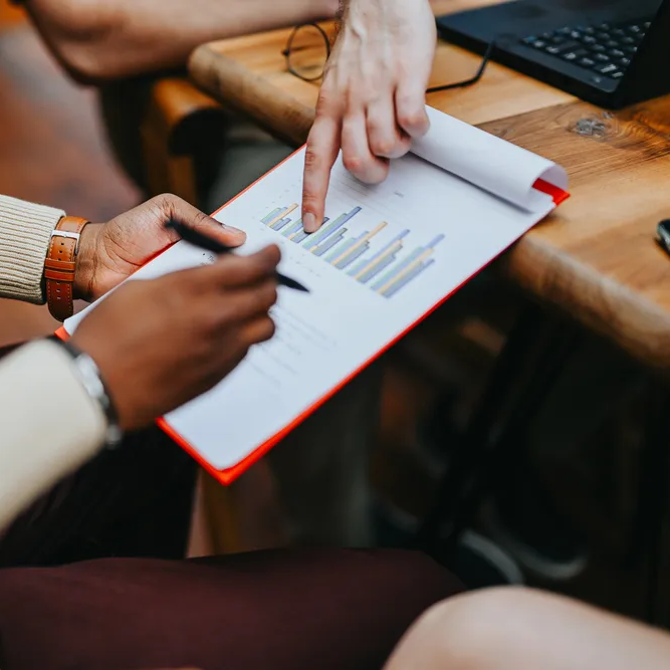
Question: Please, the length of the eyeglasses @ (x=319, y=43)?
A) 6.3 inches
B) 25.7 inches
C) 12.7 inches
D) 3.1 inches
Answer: A)

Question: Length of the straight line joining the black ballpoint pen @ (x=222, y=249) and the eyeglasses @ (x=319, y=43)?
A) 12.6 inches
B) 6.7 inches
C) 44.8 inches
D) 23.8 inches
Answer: A)

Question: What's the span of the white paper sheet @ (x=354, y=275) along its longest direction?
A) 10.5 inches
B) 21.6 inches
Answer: A)

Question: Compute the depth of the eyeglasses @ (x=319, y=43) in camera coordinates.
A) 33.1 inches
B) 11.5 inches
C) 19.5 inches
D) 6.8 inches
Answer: A)

